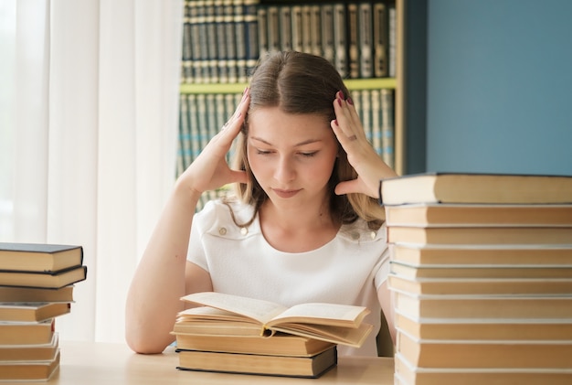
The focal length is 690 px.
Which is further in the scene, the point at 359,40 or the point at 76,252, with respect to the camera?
the point at 359,40

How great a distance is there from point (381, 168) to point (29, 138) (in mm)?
799

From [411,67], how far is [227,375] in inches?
86.7

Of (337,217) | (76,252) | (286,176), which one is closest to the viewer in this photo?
(76,252)

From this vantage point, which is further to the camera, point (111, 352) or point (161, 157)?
point (161, 157)

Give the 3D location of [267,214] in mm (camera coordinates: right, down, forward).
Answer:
(-46, 54, 1691)

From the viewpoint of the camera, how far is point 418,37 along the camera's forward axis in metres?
3.01

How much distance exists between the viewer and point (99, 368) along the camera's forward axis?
111cm

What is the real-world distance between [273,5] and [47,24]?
5.16 ft

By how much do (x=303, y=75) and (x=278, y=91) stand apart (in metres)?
0.08

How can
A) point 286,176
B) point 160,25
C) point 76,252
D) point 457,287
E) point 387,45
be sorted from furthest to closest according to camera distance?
point 387,45 > point 160,25 > point 286,176 > point 76,252 > point 457,287

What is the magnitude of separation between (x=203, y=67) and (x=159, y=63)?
89 centimetres

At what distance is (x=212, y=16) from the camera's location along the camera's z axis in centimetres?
294

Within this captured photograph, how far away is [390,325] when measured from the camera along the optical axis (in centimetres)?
150

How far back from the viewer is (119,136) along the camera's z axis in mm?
1848

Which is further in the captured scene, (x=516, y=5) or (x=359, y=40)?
(x=359, y=40)

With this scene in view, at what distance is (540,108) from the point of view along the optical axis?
4.62 feet

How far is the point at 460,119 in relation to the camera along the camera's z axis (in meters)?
2.31

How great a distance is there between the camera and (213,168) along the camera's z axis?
1.52 metres

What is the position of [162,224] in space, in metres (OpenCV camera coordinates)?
(-0.27, 0.07, 1.49)

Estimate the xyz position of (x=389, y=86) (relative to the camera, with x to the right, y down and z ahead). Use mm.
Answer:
(423, -432, 2826)

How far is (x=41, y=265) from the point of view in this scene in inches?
40.3

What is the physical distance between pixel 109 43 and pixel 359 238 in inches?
33.6
